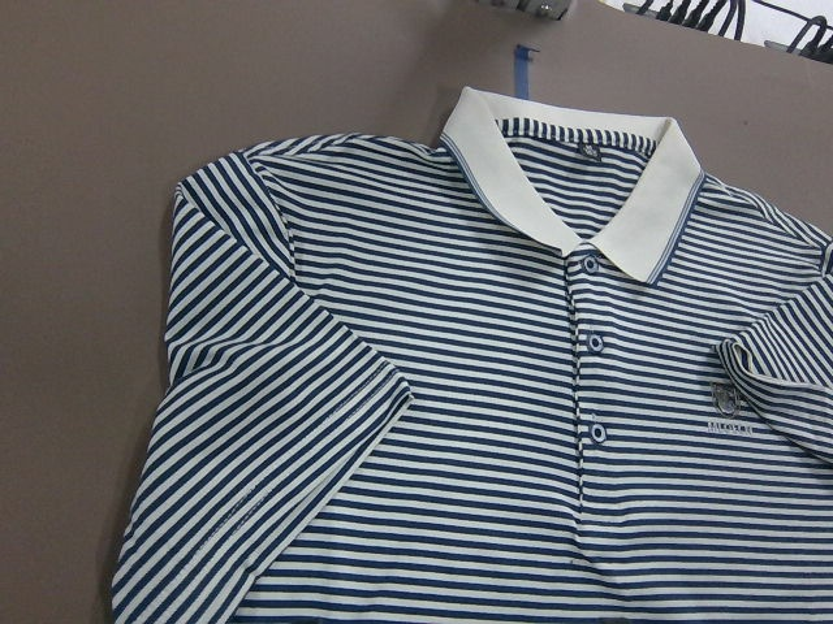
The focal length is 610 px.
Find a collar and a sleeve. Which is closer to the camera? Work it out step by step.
Collar: at (638, 241), depth ≈ 40.0 cm
Sleeve: at (279, 402), depth ≈ 29.2 cm
Depths: 29.2 < 40.0
Closer: sleeve
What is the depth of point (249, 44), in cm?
37.6
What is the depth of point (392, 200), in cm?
35.9
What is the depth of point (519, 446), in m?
0.324
